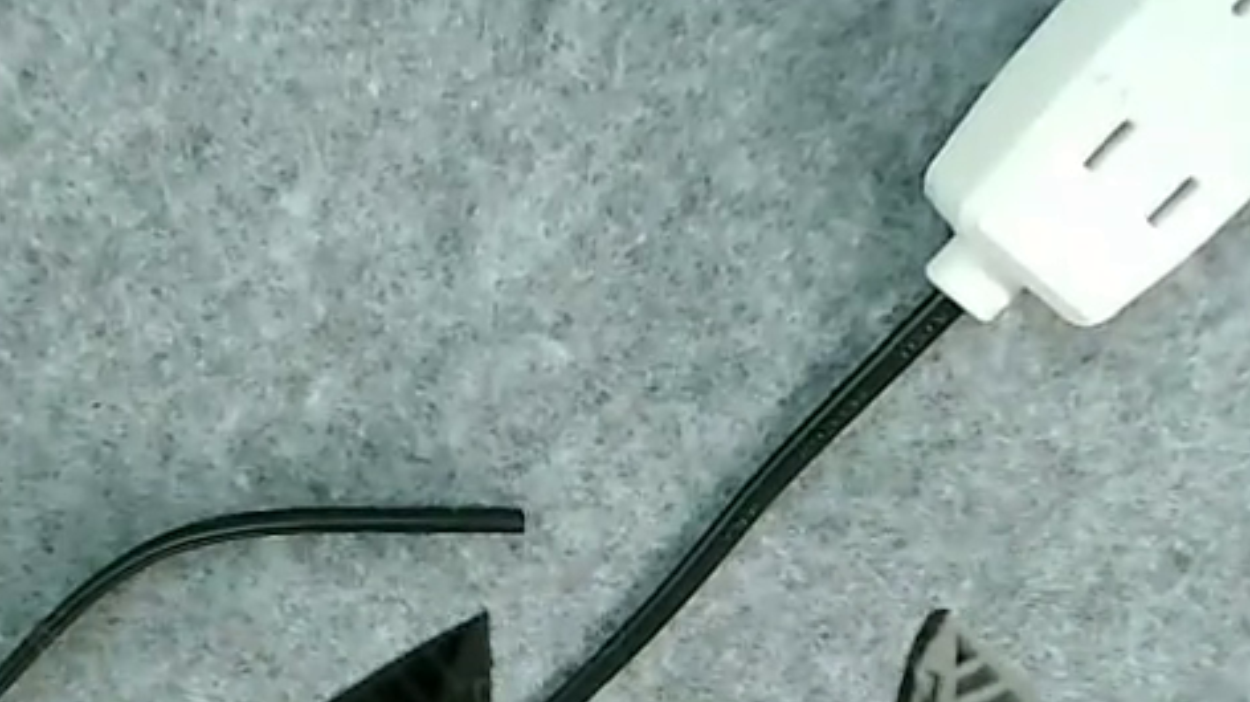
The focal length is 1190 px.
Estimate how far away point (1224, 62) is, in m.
0.137
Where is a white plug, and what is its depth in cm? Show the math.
Pixel: (1222, 33)
Endpoints: (1047, 18), (1236, 207)
Apparent size = sqrt((1236 - 1047)**2 + (207 - 18)**2) = 267 px
Actual size ~ 3.2 cm
Distance = focal length * actual size / apparent size = 1190 * 3.2 / 267 = 14.3 cm
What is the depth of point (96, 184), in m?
0.156
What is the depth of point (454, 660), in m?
0.124
